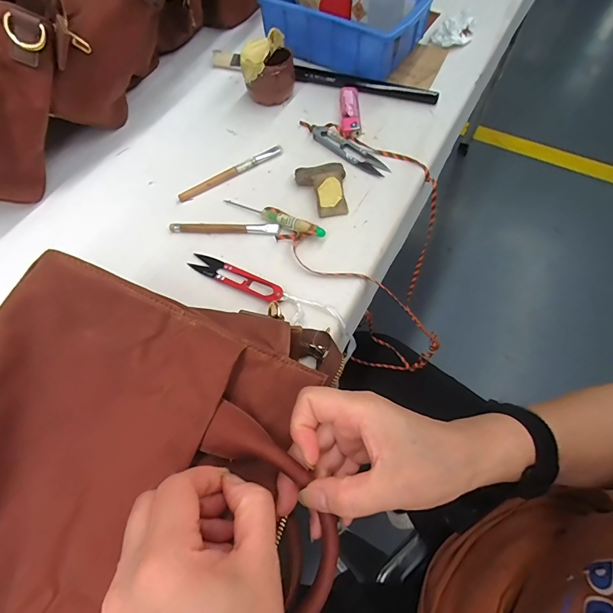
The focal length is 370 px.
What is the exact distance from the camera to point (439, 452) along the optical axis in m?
0.22

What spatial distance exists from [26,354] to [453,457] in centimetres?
26.1

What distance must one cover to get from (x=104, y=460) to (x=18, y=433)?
0.05 m

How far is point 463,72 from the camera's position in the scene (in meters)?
0.47

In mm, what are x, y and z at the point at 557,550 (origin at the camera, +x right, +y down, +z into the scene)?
(200, 195, 293)

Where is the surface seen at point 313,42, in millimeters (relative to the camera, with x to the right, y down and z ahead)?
(9, -334, 466)

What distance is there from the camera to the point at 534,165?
1.29 m

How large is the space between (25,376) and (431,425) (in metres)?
0.25

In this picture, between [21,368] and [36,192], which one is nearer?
[21,368]

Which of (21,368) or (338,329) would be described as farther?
(338,329)

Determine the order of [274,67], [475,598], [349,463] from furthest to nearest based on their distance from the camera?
1. [274,67]
2. [475,598]
3. [349,463]

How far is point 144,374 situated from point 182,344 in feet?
0.10

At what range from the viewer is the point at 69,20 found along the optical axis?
361 millimetres

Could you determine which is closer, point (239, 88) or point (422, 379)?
point (239, 88)

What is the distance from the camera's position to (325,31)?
1.464 ft

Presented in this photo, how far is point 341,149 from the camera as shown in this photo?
41.6cm

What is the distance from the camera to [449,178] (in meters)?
1.43

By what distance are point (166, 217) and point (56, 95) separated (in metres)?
0.15

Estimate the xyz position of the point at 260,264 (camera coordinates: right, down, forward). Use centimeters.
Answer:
(-4.5, -4.1, 35.7)

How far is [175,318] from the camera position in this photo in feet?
0.84

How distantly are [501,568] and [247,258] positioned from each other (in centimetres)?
36.7

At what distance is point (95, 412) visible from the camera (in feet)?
0.75

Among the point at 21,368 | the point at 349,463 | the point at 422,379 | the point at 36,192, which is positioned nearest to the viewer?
the point at 21,368
